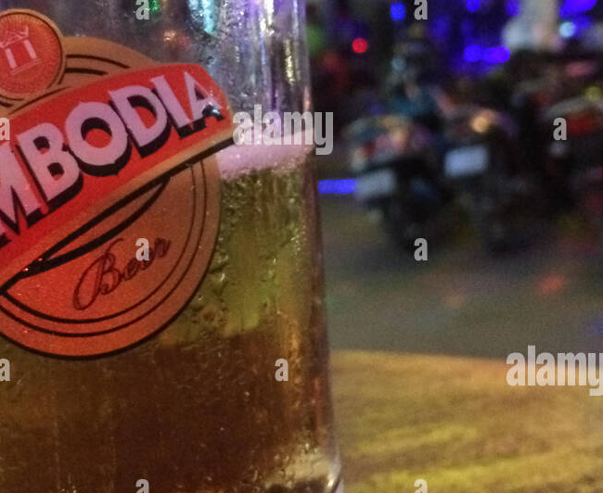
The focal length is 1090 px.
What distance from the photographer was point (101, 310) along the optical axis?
0.43 meters

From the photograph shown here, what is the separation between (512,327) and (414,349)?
0.47m

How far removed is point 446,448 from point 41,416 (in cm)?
40

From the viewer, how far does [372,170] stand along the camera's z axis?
4.56 meters

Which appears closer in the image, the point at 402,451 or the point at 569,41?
the point at 402,451

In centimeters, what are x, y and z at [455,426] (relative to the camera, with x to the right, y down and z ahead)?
(11, 13, 81)

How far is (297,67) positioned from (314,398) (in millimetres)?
157

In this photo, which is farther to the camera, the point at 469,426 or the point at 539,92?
the point at 539,92

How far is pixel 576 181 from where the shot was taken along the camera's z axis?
478cm

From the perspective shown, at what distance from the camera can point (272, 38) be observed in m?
0.49

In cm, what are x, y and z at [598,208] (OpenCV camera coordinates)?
(131, -17, 480)

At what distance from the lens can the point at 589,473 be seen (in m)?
0.71

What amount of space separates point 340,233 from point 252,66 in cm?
437

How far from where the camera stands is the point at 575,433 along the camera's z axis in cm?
79

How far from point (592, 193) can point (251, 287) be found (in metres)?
4.49

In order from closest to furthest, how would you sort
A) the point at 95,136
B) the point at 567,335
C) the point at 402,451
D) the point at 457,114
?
the point at 95,136
the point at 402,451
the point at 567,335
the point at 457,114

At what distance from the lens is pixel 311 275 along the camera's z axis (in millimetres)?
517

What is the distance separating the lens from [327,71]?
705 cm

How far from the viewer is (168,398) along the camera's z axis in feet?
1.45

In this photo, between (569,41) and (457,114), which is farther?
(569,41)

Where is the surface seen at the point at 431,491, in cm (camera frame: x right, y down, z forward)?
(8, 15, 69)

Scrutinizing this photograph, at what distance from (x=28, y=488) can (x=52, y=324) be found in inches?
2.7

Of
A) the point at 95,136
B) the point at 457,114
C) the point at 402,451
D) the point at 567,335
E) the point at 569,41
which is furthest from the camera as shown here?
the point at 569,41
